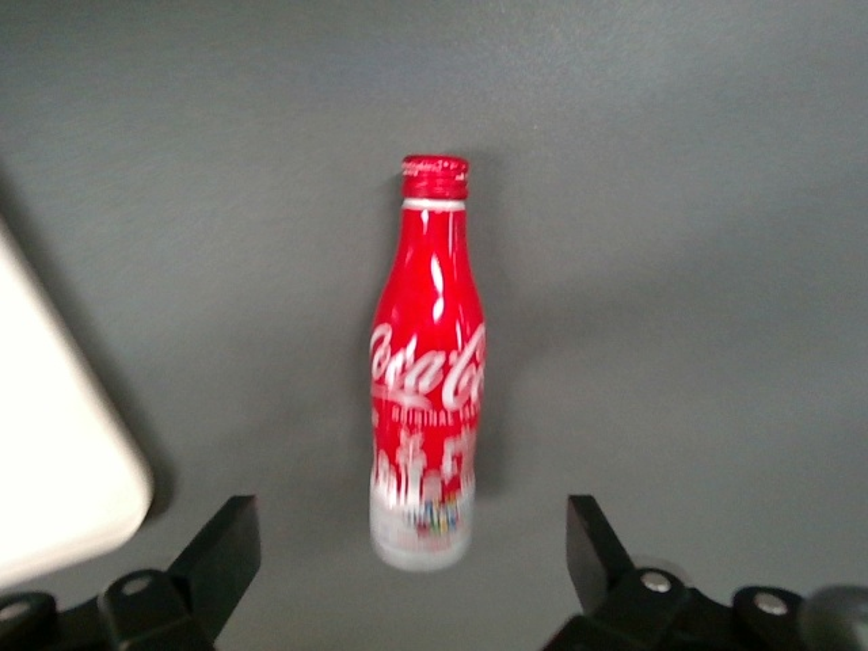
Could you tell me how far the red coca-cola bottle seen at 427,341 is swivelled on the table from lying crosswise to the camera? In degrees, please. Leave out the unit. 88
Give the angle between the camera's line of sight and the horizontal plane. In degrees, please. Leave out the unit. 74
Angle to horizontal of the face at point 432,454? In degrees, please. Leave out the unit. 4
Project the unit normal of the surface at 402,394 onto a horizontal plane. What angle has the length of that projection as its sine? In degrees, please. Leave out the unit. 23
